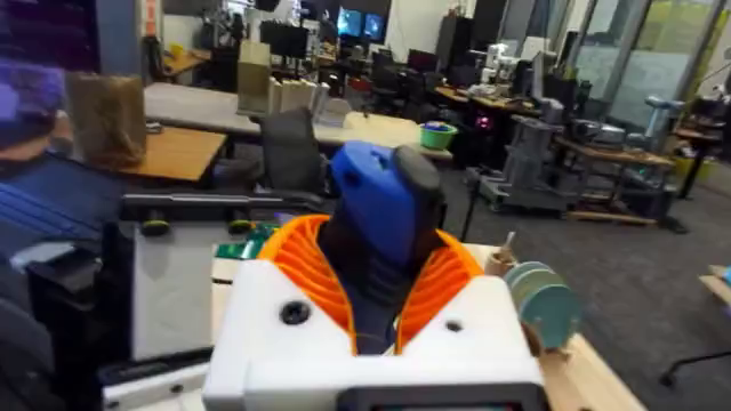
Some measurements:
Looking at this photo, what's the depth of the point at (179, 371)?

approx. 1.0 ft

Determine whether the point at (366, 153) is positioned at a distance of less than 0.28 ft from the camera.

no

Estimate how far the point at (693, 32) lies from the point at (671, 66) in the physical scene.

approx. 1.2 ft

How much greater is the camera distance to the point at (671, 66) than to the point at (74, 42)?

approx. 10.1 ft

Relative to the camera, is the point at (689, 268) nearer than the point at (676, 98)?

yes

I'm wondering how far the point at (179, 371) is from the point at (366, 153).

approx. 0.8 ft

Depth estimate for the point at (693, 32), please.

approx. 14.7 ft

